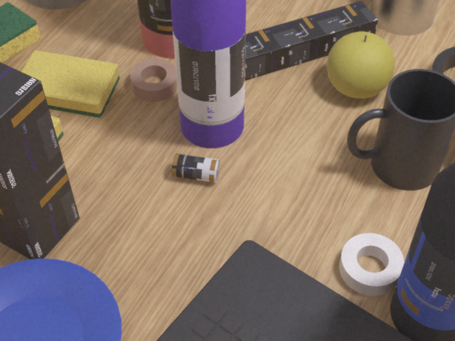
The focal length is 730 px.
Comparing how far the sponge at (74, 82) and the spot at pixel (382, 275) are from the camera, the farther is the sponge at (74, 82).
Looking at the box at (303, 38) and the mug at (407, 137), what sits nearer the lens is the mug.
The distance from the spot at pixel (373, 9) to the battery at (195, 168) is 36.2 centimeters.
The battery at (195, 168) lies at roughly 79.6 centimeters from the camera.
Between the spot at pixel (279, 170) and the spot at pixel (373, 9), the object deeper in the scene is the spot at pixel (373, 9).
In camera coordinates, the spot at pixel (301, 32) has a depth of 91.5 centimeters.
